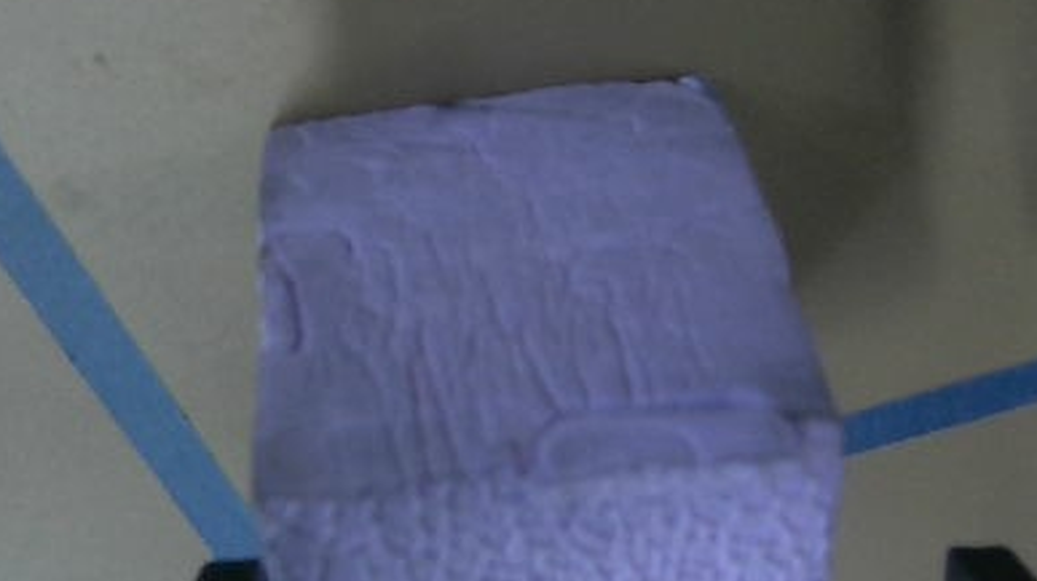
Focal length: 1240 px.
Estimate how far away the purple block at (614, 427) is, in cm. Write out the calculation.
True span ≈ 5.6 cm
Endpoints: (255, 427), (837, 427)
Apparent span = 837 − 255 = 582 px
Depth = focal length × true span ÷ apparent span = 1240 × 5.6 ÷ 582 = 11.9 cm
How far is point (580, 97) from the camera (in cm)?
16.3
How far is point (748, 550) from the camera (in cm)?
12.0
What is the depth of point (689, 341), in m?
0.12
